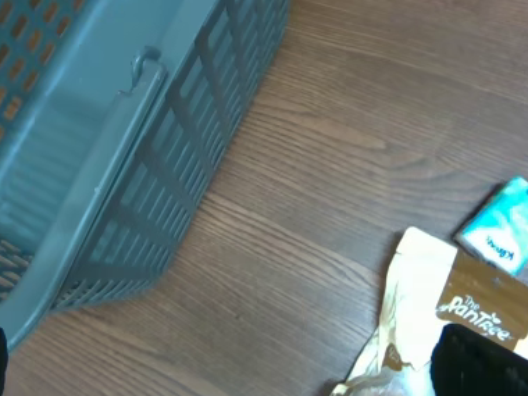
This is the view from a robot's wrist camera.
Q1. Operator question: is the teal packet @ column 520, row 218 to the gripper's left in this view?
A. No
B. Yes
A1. A

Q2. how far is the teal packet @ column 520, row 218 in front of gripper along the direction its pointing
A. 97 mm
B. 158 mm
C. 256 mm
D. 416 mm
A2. C

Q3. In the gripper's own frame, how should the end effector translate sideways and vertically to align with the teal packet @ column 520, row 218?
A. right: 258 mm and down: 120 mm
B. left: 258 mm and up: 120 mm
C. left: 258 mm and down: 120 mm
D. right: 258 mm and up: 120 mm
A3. A

